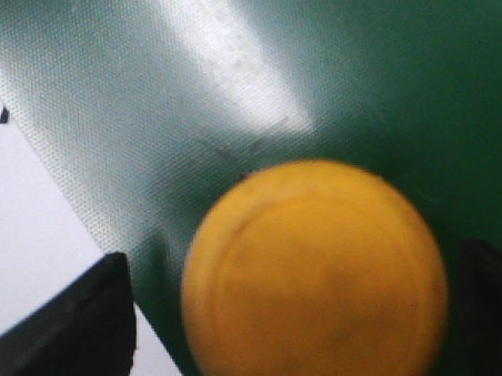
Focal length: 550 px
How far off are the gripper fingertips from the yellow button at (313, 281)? 10mm.
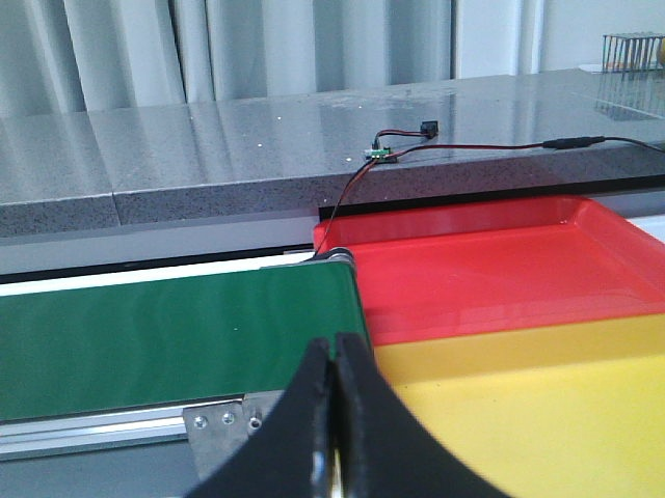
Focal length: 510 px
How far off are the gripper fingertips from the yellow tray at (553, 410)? 288mm.
